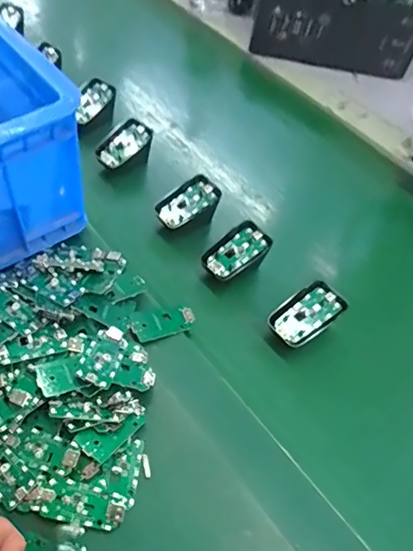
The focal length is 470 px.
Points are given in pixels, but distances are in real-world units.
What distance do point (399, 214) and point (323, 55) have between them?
0.927 ft

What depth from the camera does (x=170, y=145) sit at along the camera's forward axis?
2.205ft

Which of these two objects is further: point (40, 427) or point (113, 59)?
point (113, 59)

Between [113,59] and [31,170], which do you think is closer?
[31,170]

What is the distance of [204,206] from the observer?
556mm

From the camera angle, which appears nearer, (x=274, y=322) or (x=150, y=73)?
(x=274, y=322)

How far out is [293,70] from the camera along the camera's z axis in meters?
0.84

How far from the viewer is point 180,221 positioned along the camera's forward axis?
55.1 cm

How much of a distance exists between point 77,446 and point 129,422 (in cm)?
4.8

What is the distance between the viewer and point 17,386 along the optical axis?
36.8 cm

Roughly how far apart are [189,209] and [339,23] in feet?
1.41

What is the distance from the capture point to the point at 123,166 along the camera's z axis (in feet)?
2.06

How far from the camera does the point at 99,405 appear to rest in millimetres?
369

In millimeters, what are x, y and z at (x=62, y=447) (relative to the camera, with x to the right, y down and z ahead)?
(-116, 139, 350)

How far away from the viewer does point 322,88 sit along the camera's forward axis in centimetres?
80.2

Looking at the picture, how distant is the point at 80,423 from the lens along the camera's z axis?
1.168ft

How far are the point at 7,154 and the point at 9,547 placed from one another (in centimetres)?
31.3

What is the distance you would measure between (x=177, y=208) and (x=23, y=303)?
0.22 m

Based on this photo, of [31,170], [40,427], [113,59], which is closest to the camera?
[40,427]

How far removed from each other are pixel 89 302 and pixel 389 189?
18.92 inches

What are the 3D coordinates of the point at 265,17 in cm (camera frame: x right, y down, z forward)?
(7.6, -36.3, 82.7)

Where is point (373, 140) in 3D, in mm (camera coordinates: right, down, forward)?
(214, -165, 732)

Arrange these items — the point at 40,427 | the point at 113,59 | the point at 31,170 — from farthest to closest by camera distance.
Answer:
1. the point at 113,59
2. the point at 31,170
3. the point at 40,427
